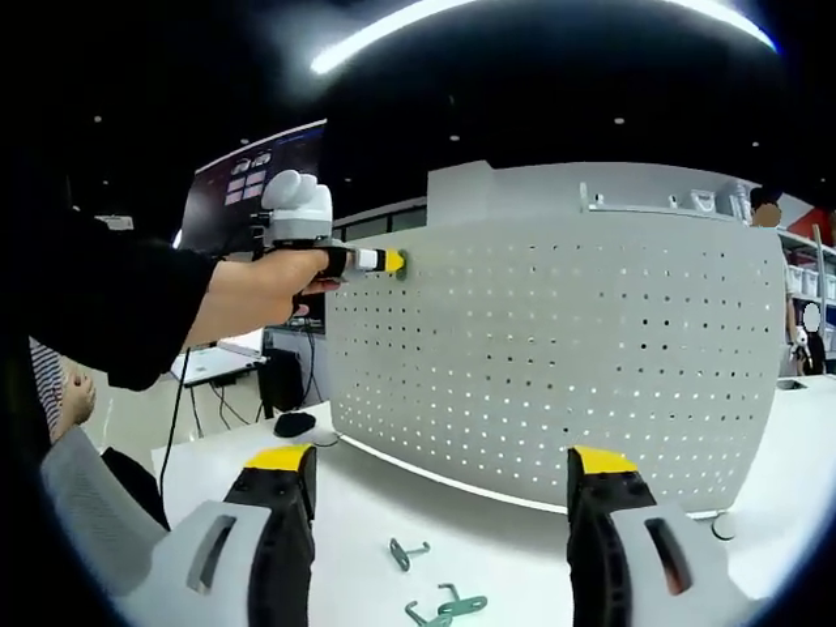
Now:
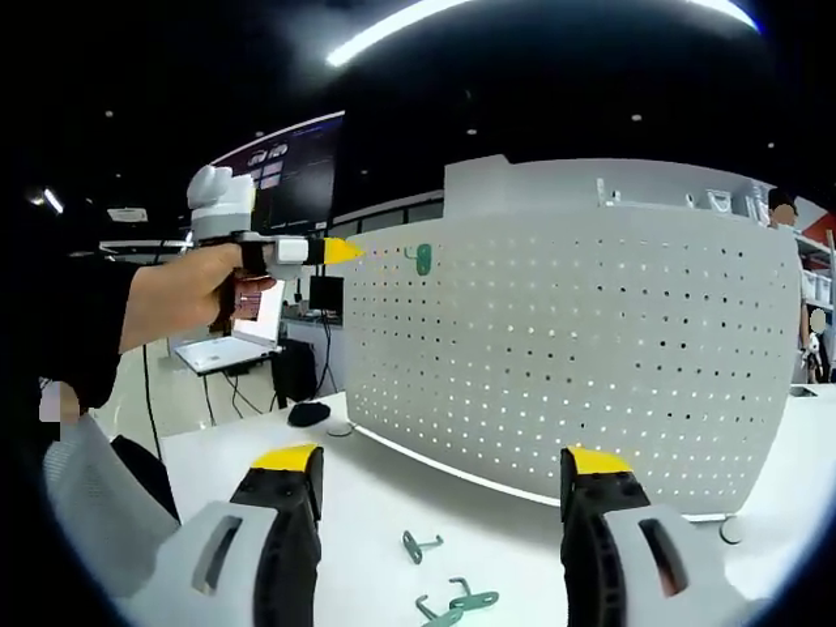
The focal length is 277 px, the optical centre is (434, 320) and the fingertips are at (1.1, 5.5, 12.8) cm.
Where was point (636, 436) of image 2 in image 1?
[620, 439]
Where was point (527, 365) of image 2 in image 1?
[507, 371]
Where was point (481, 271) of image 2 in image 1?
[460, 279]
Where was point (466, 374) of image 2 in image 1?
[448, 382]
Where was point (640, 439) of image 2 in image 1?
[625, 441]
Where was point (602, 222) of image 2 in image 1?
[583, 227]
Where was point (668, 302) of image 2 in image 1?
[648, 305]
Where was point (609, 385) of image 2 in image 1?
[590, 390]
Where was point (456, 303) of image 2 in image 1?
[436, 311]
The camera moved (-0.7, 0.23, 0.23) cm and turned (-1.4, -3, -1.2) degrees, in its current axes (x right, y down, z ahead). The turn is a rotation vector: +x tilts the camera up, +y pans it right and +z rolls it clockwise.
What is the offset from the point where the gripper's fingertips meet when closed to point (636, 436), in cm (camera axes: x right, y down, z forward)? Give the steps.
Same point in image 1: (620, 439)
Lens distortion: too large to triangulate
Estimated depth ~ 22.9 cm
Right of the camera ~ 22.7 cm
Down from the camera ~ 13.1 cm
Offset = (right, down, depth) - fingertips = (22.7, 13.1, 22.9) - (1.1, 5.5, 12.8) = (21.6, 7.6, 10.1) cm
Between the fingers? no
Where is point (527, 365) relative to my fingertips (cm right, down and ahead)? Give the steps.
Same point in image 1: (507, 371)
Lens distortion: small
Without the rotation = (507, 371) rotated by (1.4, 3, 1.2) degrees = (521, 366)
Disparity in x = 521 - 527 = -6 px, too small to triangulate
Estimated depth ~ 30.6 cm
Right of the camera ~ 10.7 cm
Down from the camera ~ 5.2 cm
Offset = (right, down, depth) - fingertips = (10.7, 5.2, 30.6) - (1.1, 5.5, 12.8) = (9.6, -0.3, 17.8) cm
Between the fingers? no
